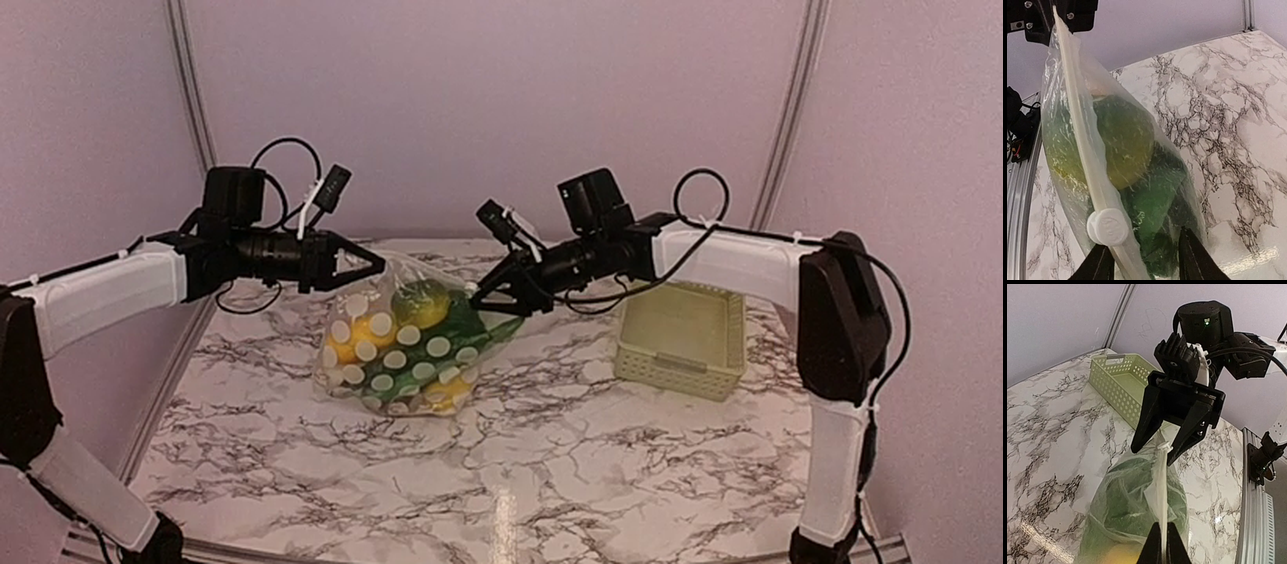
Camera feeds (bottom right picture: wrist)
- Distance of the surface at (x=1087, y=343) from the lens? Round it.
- Looks like 71 centimeters.
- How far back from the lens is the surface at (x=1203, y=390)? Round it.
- Around 23 centimeters.
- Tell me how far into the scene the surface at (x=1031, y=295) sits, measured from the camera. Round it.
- 35 centimeters, roughly.
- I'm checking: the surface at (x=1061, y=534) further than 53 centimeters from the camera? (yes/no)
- no
